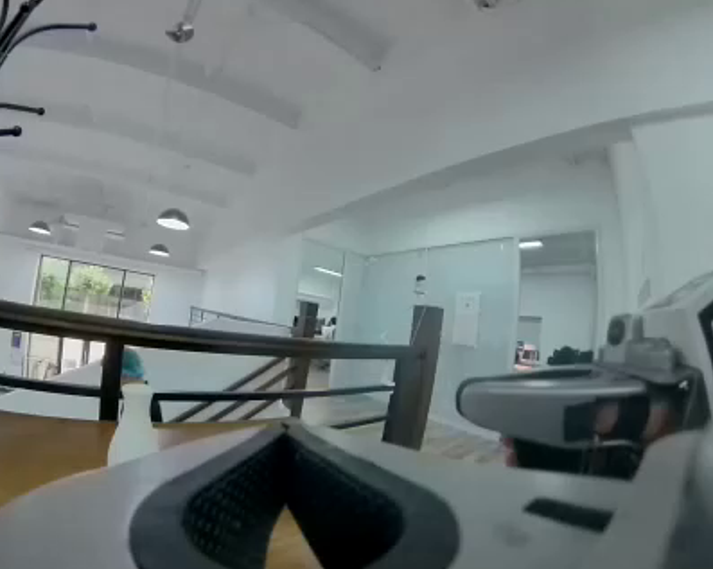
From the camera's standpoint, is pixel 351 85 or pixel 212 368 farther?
pixel 351 85

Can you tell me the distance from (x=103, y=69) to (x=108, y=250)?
363.2cm

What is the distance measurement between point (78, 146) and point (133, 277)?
270.0cm

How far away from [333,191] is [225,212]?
11.079 ft

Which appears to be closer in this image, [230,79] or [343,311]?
[230,79]

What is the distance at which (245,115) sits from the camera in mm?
3076

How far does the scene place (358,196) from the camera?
246.9 cm

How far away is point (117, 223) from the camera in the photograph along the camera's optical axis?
4089 millimetres

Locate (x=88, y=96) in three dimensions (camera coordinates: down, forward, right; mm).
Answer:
(-2561, 1952, -3184)

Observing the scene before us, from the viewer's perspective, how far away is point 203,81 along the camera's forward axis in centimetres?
244.3

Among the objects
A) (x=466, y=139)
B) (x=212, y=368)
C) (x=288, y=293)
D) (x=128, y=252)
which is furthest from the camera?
(x=128, y=252)

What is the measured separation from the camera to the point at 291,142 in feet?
11.65

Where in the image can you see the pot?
(132, 422)

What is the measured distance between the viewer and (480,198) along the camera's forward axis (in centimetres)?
352.4

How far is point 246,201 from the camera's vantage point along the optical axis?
4364 millimetres

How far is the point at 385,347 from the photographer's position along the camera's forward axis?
1465 mm

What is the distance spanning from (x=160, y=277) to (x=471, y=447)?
18.557ft

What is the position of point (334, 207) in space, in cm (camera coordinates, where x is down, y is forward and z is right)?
(-77.4, 268.6, -19.6)
